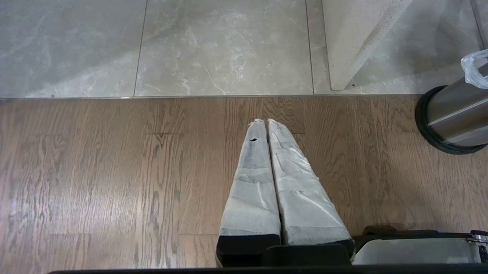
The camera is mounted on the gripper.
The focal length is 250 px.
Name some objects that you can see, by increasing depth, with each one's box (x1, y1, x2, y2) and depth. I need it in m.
clear plastic bag: [461, 49, 488, 89]; 0.596 m
stainless steel trash can: [415, 77, 488, 155]; 0.694 m

